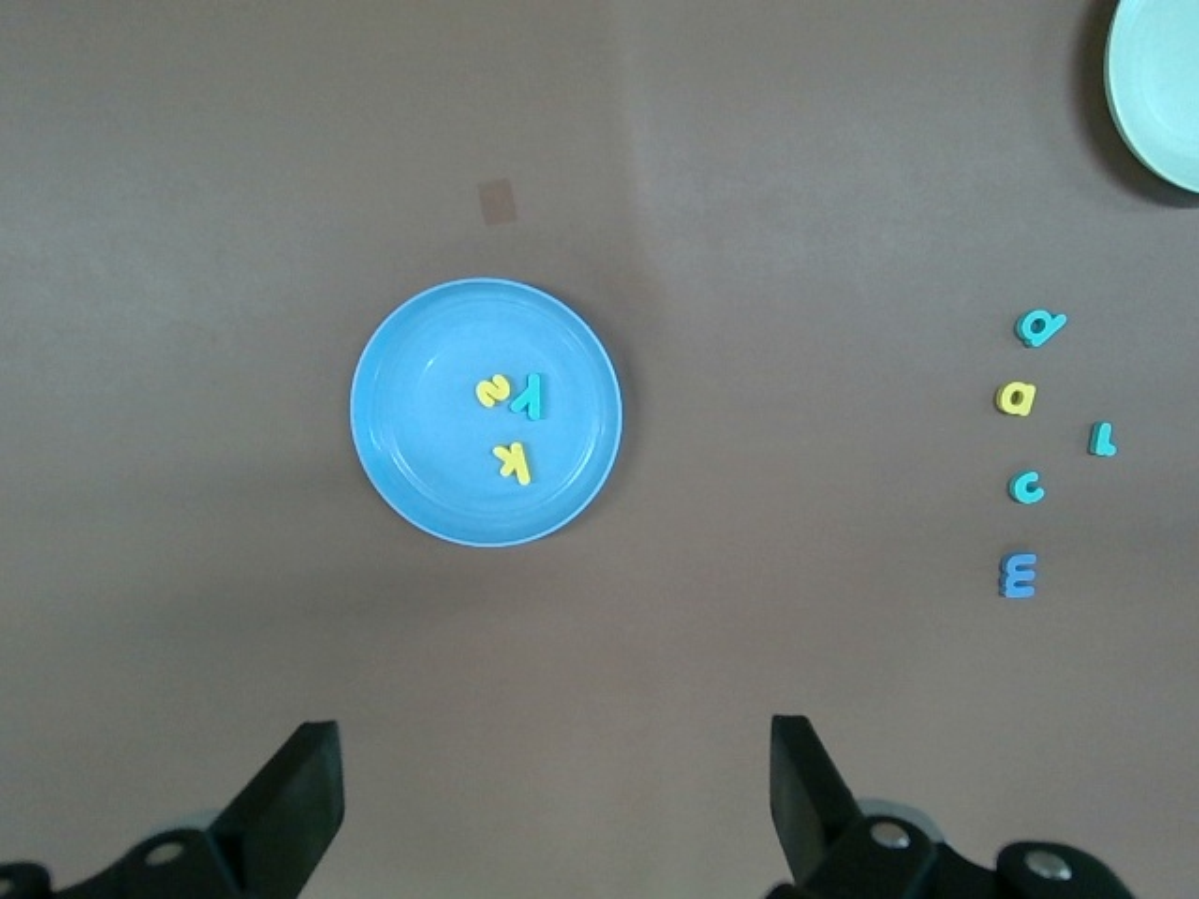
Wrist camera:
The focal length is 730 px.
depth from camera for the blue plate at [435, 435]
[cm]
55.1 cm
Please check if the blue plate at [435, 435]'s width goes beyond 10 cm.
yes
